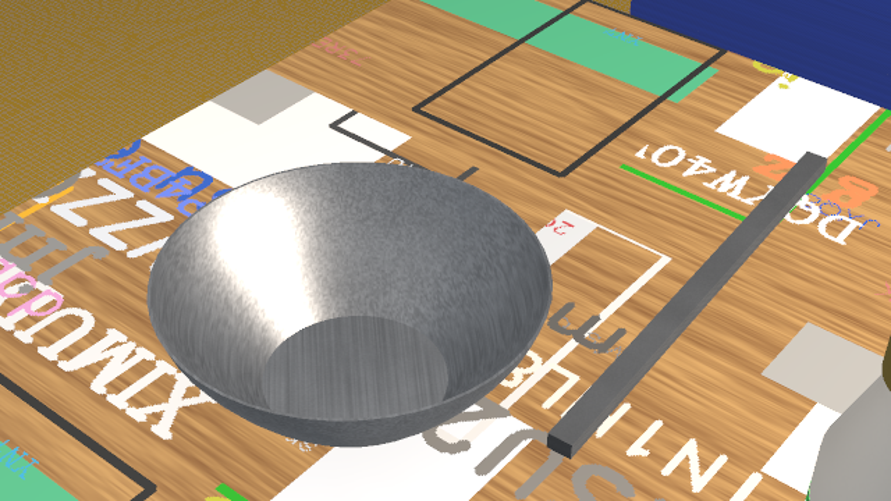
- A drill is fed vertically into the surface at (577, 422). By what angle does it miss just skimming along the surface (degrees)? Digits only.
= 90
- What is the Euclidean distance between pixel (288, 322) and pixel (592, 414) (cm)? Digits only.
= 11.8
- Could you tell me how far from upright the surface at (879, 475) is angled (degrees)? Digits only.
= 20
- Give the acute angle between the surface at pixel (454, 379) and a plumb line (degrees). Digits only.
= 45
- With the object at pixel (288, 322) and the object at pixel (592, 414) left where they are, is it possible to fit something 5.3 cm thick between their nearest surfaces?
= no
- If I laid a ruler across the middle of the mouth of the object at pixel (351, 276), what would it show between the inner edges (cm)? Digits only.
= 13.4
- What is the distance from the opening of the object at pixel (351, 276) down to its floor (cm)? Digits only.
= 4.7
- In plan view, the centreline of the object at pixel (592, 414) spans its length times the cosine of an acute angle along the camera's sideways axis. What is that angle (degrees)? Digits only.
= 54
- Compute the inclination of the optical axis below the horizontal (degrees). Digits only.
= 38
